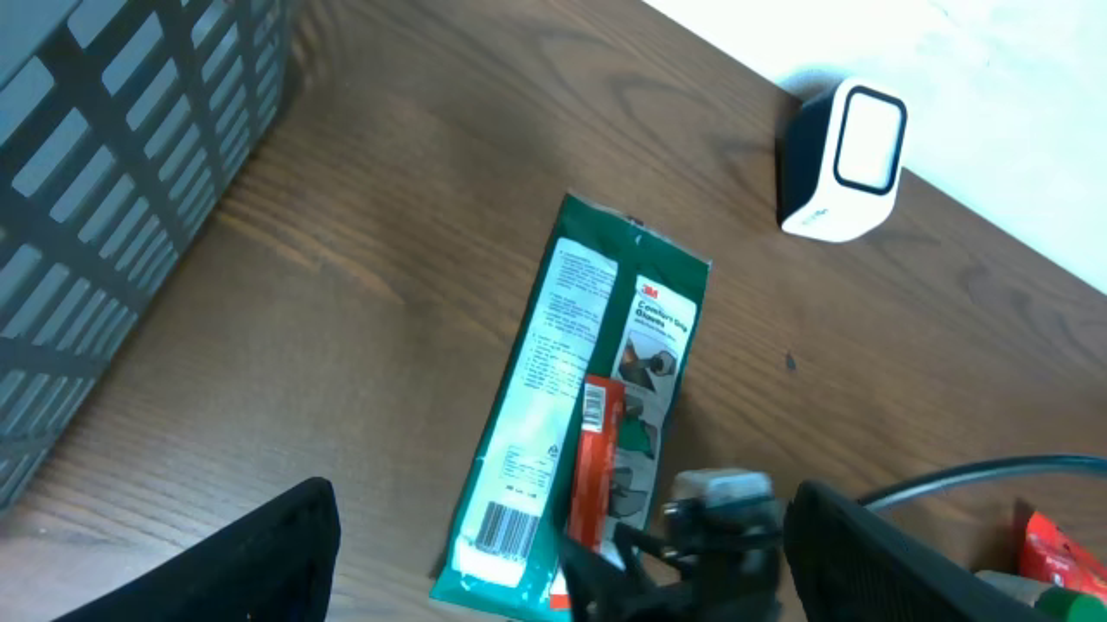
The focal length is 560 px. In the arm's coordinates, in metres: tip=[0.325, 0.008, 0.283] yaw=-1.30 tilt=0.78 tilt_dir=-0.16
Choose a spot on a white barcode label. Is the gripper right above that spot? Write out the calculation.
White barcode label: pixel (509, 526)
Going straight down, the gripper lands at: (379, 462)
Offset right in the picture ≈ 0.084 m
Offset up in the picture ≈ -0.039 m
Picture right, in the arm's axes = (cos(yaw), sin(yaw)) = (cos(-1.30), sin(-1.30)) = (0.267, -0.964)
Picture up, in the arm's axes = (-sin(yaw), cos(yaw)) = (0.964, 0.267)
Move = offset right · picture right + offset up · picture up = 0.084 · (0.267, -0.964) + (-0.039) · (0.964, 0.267) = (-0.015, -0.091) m
New position = tip + move = (0.325, 0.008) + (-0.015, -0.091) = (0.310, -0.083) m
Distance to move = √((-0.015)² + (-0.091)²) = 0.092 m
Lined up (within 0.02 m)? 0.092 ≥ 0.02, so no
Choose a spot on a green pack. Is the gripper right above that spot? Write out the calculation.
Green pack: pixel (616, 294)
Going straight down, the gripper lands at: (379, 462)
Offset right in the picture ≈ 0.162 m
Offset up in the picture ≈ 0.126 m
Picture right, in the arm's axes = (cos(yaw), sin(yaw)) = (cos(-1.30), sin(-1.30)) = (0.267, -0.964)
Picture up, in the arm's axes = (-sin(yaw), cos(yaw)) = (0.964, 0.267)
Move = offset right · picture right + offset up · picture up = 0.162 · (0.267, -0.964) + 0.126 · (0.964, 0.267) = (0.165, -0.123) m
New position = tip + move = (0.325, 0.008) + (0.165, -0.123) = (0.490, -0.115) m
Distance to move = √(0.165² + (-0.123)²) = 0.206 m
Lined up (within 0.02 m)? 0.206 ≥ 0.02, so no
